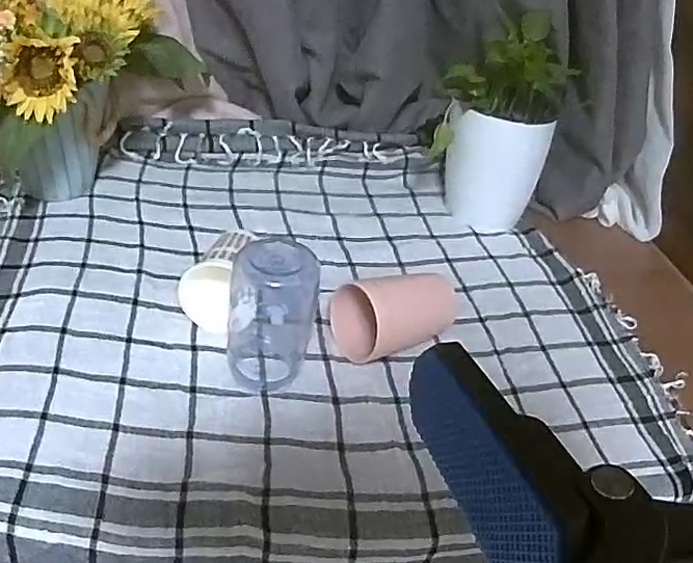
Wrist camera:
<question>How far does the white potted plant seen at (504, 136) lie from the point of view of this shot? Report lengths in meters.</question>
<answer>0.732 m or so.</answer>
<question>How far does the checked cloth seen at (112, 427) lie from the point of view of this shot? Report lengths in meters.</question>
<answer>0.473 m or so.</answer>
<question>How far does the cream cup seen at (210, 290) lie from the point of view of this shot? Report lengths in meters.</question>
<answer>0.571 m or so.</answer>
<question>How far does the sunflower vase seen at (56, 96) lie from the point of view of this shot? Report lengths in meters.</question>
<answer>0.574 m or so.</answer>
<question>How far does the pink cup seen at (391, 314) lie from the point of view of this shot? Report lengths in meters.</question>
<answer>0.558 m or so.</answer>
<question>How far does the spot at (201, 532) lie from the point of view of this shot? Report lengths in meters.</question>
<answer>0.414 m or so.</answer>
